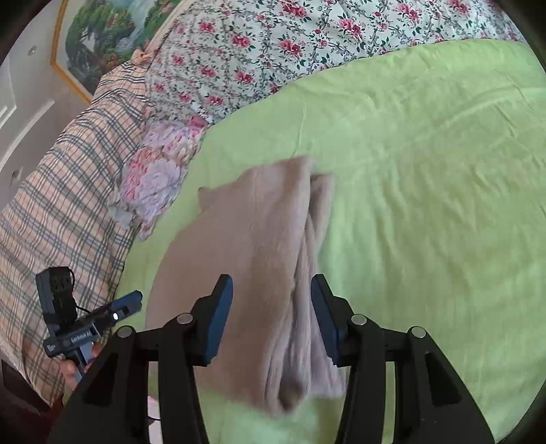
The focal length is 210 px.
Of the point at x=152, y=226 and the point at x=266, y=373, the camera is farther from the point at x=152, y=226.
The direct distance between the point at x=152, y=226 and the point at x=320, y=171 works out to 51.2 cm.
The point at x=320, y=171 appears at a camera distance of 28.1 cm.
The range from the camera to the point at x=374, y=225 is 19.7 cm.
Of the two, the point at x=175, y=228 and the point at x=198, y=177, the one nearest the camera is the point at x=175, y=228.
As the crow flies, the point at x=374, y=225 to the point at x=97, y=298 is 65.4 cm.
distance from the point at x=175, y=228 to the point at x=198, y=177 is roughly 15.3 cm
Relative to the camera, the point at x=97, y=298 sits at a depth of 40.7 cm.
